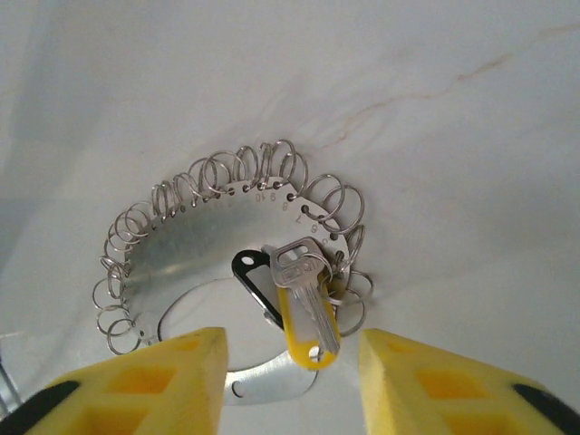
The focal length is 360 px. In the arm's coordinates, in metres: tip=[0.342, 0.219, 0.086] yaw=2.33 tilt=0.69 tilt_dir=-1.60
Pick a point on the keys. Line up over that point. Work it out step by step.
Keys: at (308, 303)
Going straight down, the gripper lands at: (376, 294)
Error right in the picture ~ -0.023 m
Error up in the picture ~ -0.002 m
Picture right, in the arm's axes = (cos(yaw), sin(yaw)) = (cos(2.33), sin(2.33)) = (-0.688, 0.725)
Picture up, in the arm's axes = (-sin(yaw), cos(yaw)) = (-0.725, -0.688)
Move = error right * picture right + error up * picture up = -0.023 * (-0.688, 0.725) + (-0.002) * (-0.725, -0.688) = (0.017, -0.015) m
Target = tip + move = (0.342, 0.219) + (0.017, -0.015) = (0.359, 0.204) m
Distance to move = sqrt(0.017**2 + (-0.015)**2) = 0.023 m
Lined up to begin with (within 0.02 m)? 0.023 >= 0.02, so no
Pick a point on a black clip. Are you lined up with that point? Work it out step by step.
Black clip: at (251, 284)
Going straight down, the gripper lands at: (376, 294)
Error right in the picture ~ -0.054 m
Error up in the picture ~ 0.003 m
Picture right, in the arm's axes = (cos(yaw), sin(yaw)) = (cos(2.33), sin(2.33)) = (-0.688, 0.725)
Picture up, in the arm's axes = (-sin(yaw), cos(yaw)) = (-0.725, -0.688)
Move = error right * picture right + error up * picture up = -0.054 * (-0.688, 0.725) + 0.003 * (-0.725, -0.688) = (0.035, -0.041) m
Target = tip + move = (0.342, 0.219) + (0.035, -0.041) = (0.377, 0.178) m
Distance to move = sqrt(0.035**2 + (-0.041)**2) = 0.054 m
Lined up (within 0.02 m)? 0.054 >= 0.02, so no
